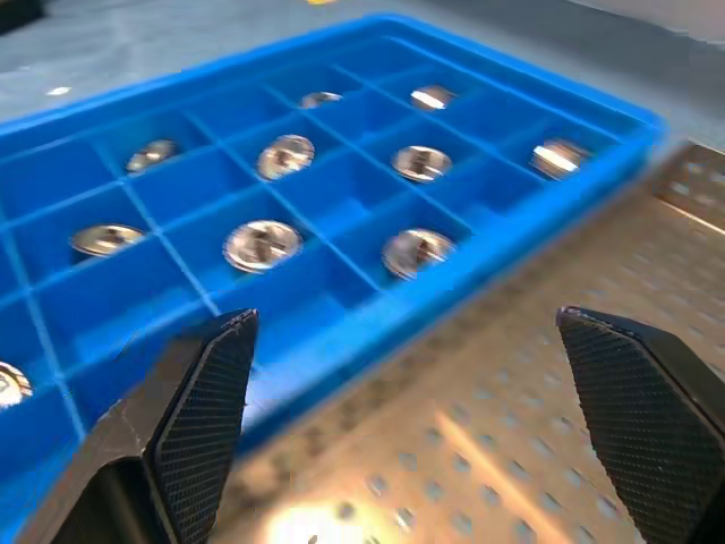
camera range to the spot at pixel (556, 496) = 18 cm
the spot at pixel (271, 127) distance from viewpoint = 28 cm
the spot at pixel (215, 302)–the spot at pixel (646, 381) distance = 16 cm
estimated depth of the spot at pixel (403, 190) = 24 cm
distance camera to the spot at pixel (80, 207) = 23 cm
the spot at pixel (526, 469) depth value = 18 cm
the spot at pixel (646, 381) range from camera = 7 cm
